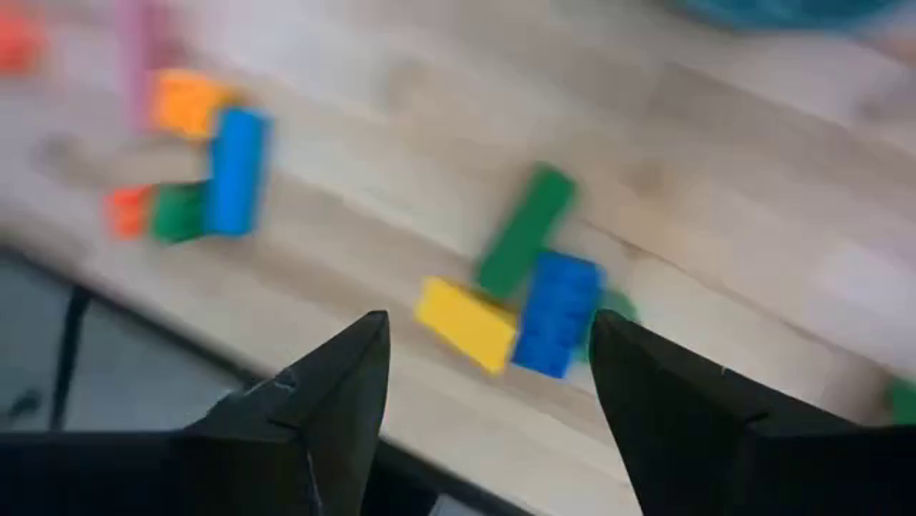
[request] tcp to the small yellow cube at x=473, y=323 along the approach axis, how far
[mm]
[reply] That'd be 132 mm.
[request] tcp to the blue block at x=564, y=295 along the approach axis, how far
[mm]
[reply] That'd be 124 mm.
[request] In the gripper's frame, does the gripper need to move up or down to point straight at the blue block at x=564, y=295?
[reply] For pointing at the blue block at x=564, y=295, the required vertical shift in the tool frame is down.
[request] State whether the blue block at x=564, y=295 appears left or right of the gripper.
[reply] Right, I think.
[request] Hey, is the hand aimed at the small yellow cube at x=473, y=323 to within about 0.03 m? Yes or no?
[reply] no
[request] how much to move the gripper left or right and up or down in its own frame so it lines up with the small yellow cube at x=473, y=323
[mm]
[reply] You'd move 1 mm to the left and 70 mm down.
